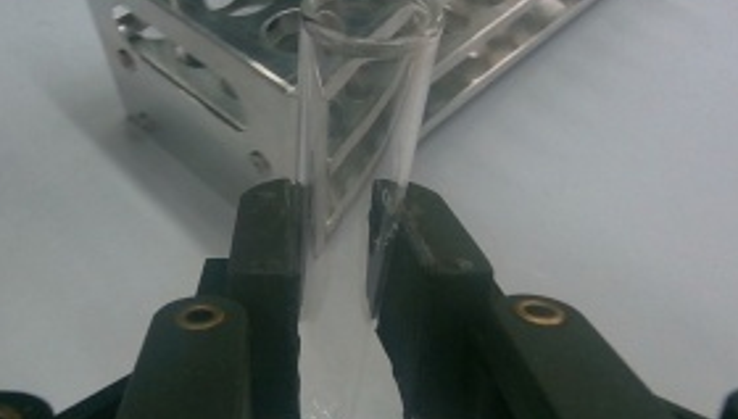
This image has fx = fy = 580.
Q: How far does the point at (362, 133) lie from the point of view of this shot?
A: approximately 8.0 cm
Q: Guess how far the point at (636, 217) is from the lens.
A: approximately 21.8 cm
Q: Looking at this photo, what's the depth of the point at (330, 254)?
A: approximately 9.0 cm
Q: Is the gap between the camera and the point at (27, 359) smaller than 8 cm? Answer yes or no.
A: no
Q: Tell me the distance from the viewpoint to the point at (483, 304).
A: approximately 8.0 cm
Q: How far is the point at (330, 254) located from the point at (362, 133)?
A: approximately 2.1 cm
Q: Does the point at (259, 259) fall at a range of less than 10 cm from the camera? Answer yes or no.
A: yes
